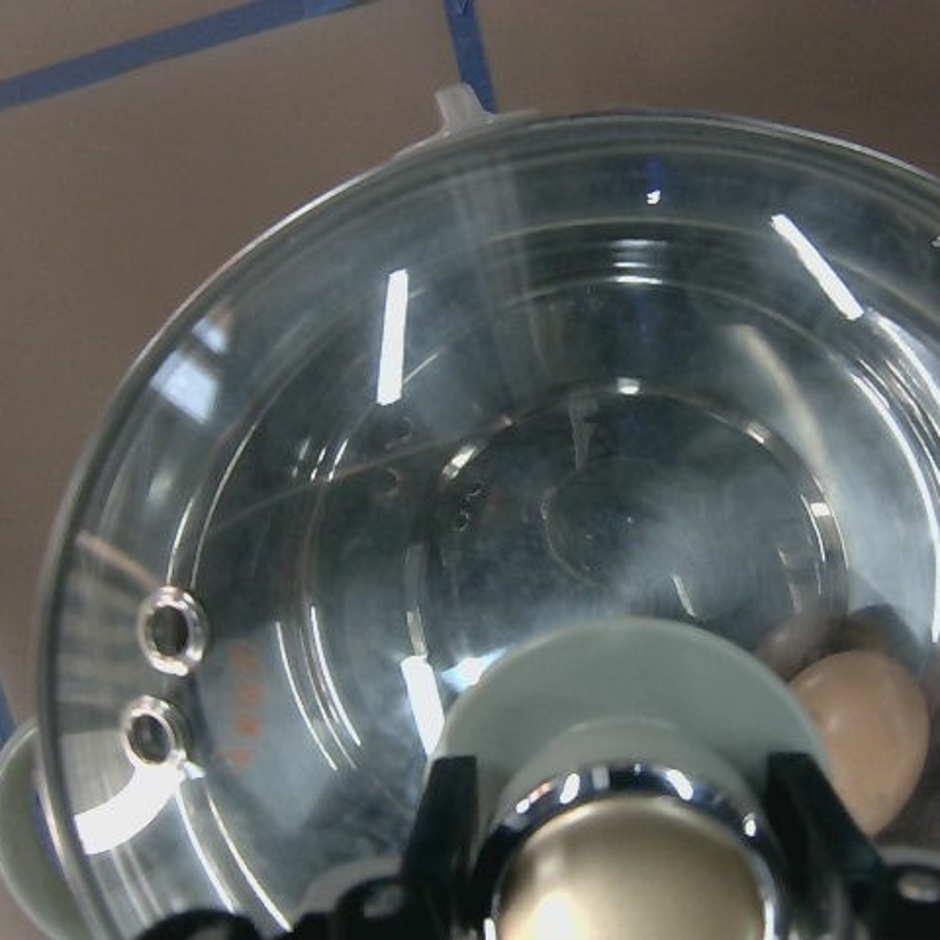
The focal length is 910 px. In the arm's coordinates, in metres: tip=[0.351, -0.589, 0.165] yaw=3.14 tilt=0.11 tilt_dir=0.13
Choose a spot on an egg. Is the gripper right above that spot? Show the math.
Egg: pixel (862, 704)
Going straight down, the gripper lands at: (625, 804)
Gap right in the image: about 0.056 m
Gap up in the image: about -0.007 m (measured parallel to the ground, though from here the point appears above the landing spot)
Image right, in the arm's axes = (cos(yaw), sin(yaw)) = (cos(3.14), sin(3.14)) = (-1.000, 0.002)
Image up, in the arm's axes = (-sin(yaw), cos(yaw)) = (-0.002, -1.000)
Move = gap right * image right + gap up * image up = 0.056 * (-1.000, 0.002) + (-0.007) * (-0.002, -1.000) = (-0.056, 0.007) m
Target = tip + move = (0.351, -0.589) + (-0.056, 0.007) = (0.295, -0.582) m
Length of the move = sqrt((-0.056)^2 + 0.007^2) = 0.056 m
Lined up (within 0.02 m)? 0.056 >= 0.02, so no
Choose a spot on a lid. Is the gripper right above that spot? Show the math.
Lid: pixel (523, 455)
Going straight down, the gripper lands at: (625, 804)
Gap right in the image: about -0.027 m
Gap up in the image: about 0.056 m
Image right, in the arm's axes = (cos(yaw), sin(yaw)) = (cos(3.14), sin(3.14)) = (-1.000, 0.002)
Image up, in the arm's axes = (-sin(yaw), cos(yaw)) = (-0.002, -1.000)
Move = gap right * image right + gap up * image up = -0.027 * (-1.000, 0.002) + 0.056 * (-0.002, -1.000) = (0.027, -0.056) m
Target = tip + move = (0.351, -0.589) + (0.027, -0.056) = (0.378, -0.645) m
Length of the move = sqrt(0.027^2 + (-0.056)^2) = 0.062 m
Lined up (within 0.02 m)? 0.062 >= 0.02, so no
